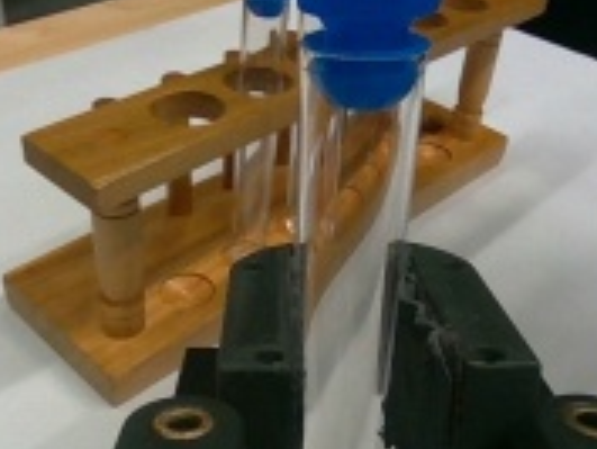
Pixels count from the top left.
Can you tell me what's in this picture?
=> A clear tube with a blue top stands between dark gripper jaws, with a wooden rack holding another tube on a white surface behind it.
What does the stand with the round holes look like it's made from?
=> It looks like it's made of wood.
Guess how far the spot at (102,200) is from the lens.
=> 19.0 centimetres
How far is the wooden rack at (136,146) from where the picture was taken?
=> 20.2 centimetres
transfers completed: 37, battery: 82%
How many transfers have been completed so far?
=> 37 transfers
